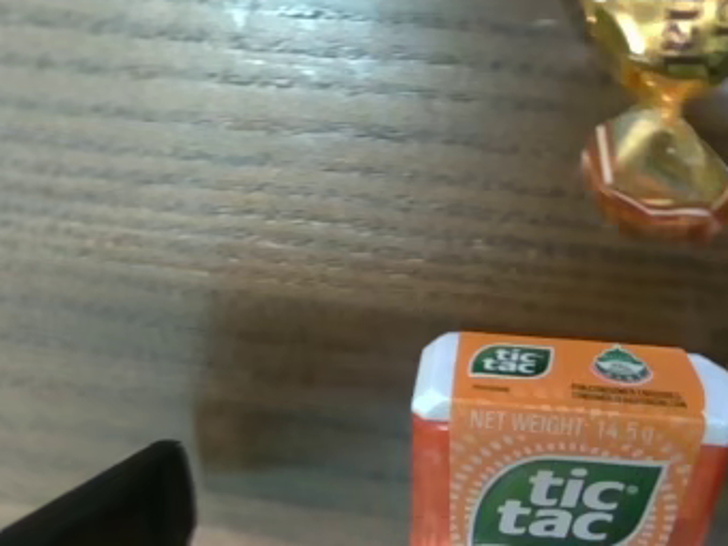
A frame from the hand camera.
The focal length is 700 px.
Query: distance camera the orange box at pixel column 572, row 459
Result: The scene depth at the orange box at pixel column 572, row 459 is 0.080 metres.
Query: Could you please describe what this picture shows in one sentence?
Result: An orange Tic Tac box and a candy in a shiny gold wrapper sit on a wood-grain surface, with a dark object poking in at the lower left.
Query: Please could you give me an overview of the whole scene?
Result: This is a close view looking down at a brownish-grey wood-grain surface. An orange Tic Tac box with green logos is at the lower right, and a twisted gold wrapper is at the upper right. A blurry dark shape, likely part of the gripper, enters from the lower left.
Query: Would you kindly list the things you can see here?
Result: Tic Tac box, gold-wrapped candy, wood-grain surface, dark gripper tip
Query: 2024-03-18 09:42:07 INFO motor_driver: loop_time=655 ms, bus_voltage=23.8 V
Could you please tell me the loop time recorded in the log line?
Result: The recorded loop time is 655 ms.
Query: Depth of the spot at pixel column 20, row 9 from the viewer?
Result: The distance between the lens and the spot at pixel column 20, row 9 is 0.081 metres.
